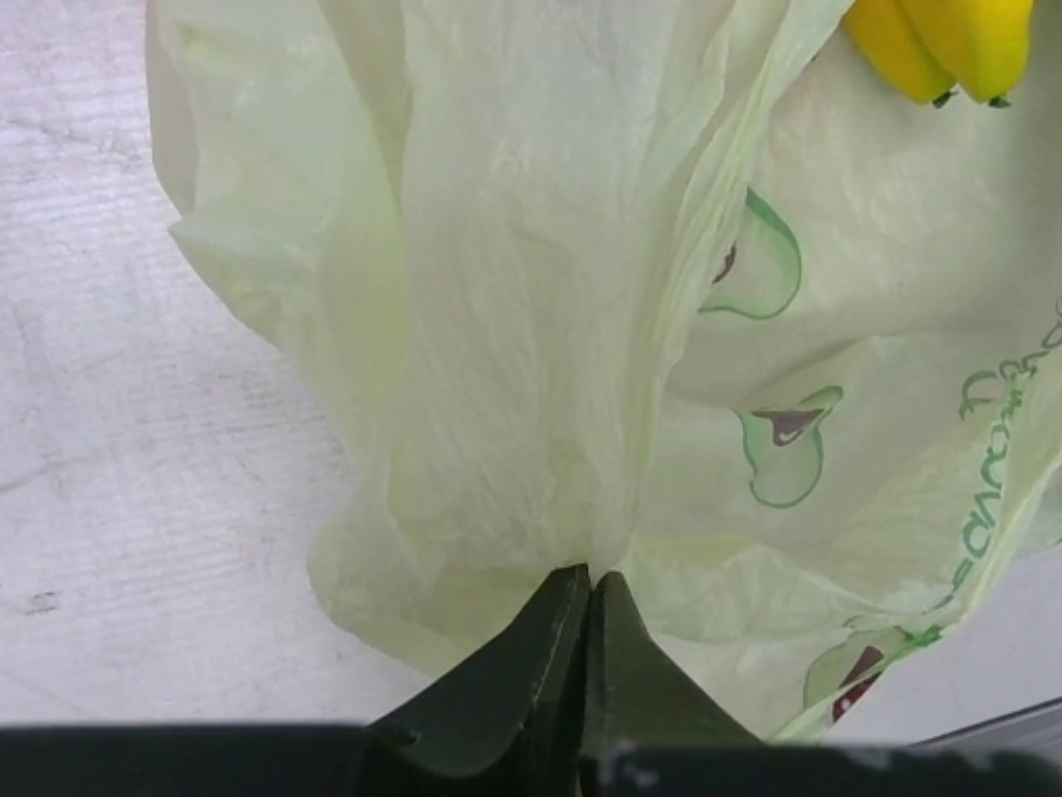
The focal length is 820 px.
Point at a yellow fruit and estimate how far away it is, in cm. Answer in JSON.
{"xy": [879, 23], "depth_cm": 23.1}
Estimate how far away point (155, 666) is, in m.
0.25
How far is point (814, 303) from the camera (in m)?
0.27
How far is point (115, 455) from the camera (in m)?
0.23
